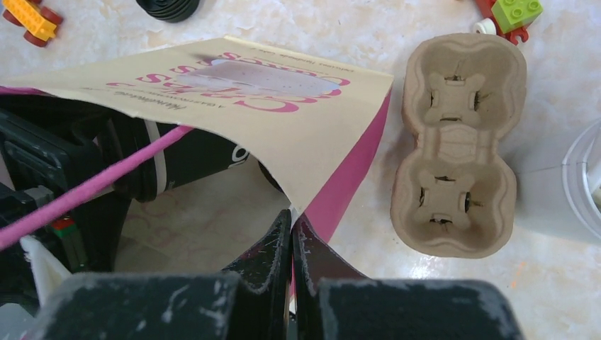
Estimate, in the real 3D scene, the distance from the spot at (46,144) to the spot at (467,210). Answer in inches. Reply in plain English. The direct distance between the spot at (46,144) and the spot at (467,210) works out to 13.5 inches.
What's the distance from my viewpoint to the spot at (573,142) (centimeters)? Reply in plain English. Along the camera's viewing axis, the spot at (573,142) is 21.9 centimeters out.
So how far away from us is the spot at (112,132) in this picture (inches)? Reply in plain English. The depth of the spot at (112,132) is 8.2 inches.
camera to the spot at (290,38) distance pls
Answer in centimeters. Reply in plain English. The range from the camera to the spot at (290,38) is 41.5 centimeters.
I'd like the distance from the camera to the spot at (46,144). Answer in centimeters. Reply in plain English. The spot at (46,144) appears at a camera distance of 12.1 centimeters.
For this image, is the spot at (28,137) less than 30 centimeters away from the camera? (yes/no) yes
